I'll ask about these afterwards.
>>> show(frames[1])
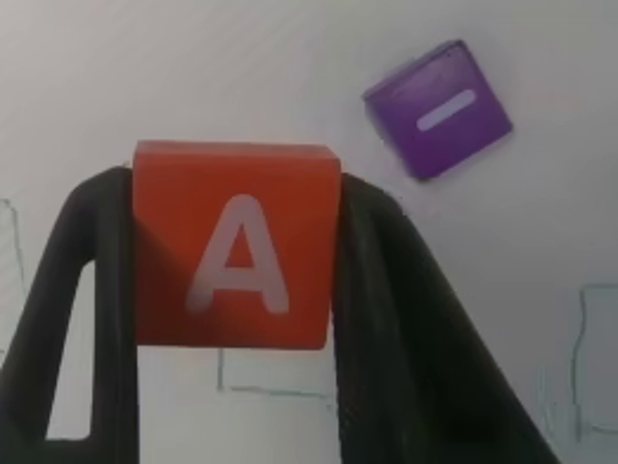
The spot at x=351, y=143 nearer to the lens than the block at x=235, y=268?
No.

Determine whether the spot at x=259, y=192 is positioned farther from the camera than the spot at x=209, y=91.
No.

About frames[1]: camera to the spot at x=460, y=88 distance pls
About 22.2 cm.

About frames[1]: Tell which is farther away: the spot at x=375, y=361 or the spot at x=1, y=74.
The spot at x=1, y=74.

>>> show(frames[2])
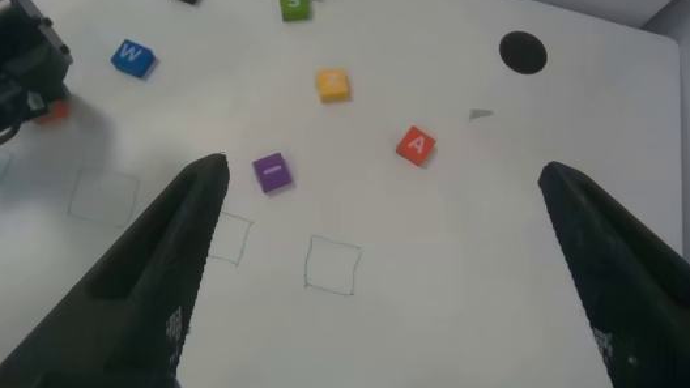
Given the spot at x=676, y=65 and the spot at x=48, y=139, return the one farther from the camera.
The spot at x=676, y=65.

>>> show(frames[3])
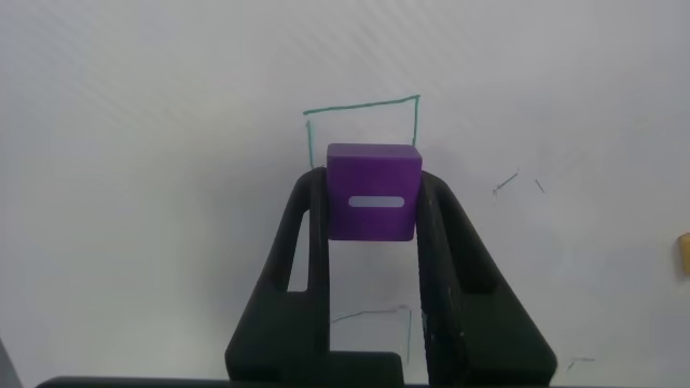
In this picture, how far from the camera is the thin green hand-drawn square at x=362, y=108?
About 14.2 cm.

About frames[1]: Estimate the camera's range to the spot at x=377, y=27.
About 23.2 cm.

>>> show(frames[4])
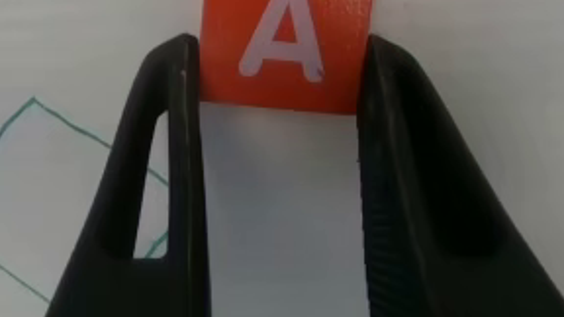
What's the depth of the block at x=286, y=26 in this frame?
About 10.9 cm.

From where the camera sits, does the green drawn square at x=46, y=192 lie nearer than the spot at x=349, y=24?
No.

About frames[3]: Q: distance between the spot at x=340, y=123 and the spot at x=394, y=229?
About 5.2 cm.

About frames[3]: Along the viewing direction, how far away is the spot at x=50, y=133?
About 13.6 cm.

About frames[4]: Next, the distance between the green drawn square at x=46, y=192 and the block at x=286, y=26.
About 6.6 cm.

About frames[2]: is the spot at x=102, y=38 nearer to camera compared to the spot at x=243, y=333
No.

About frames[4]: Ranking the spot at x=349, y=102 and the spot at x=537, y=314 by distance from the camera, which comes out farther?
The spot at x=349, y=102.

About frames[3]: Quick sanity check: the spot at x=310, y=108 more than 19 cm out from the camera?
No.

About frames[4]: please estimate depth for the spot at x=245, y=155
About 13.5 cm.

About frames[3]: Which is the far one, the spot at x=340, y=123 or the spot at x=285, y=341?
The spot at x=340, y=123.

